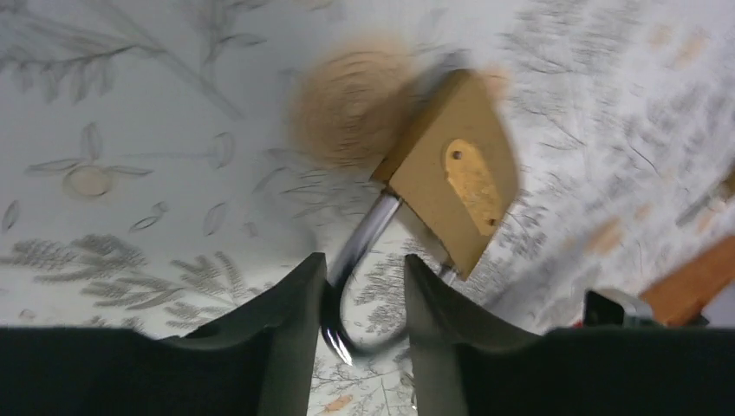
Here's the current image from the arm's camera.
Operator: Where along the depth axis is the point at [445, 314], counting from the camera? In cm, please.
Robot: Somewhere near 8.5 cm.
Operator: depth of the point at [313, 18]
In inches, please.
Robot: It's about 3.8 in away.
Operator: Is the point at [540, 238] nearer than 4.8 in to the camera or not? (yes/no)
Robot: no
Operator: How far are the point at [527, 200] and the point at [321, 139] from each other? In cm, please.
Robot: About 14.3 cm, straight-line.
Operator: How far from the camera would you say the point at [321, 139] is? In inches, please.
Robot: 4.8 in, roughly.
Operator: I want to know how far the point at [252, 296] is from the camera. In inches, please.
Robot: I'd say 5.9 in.
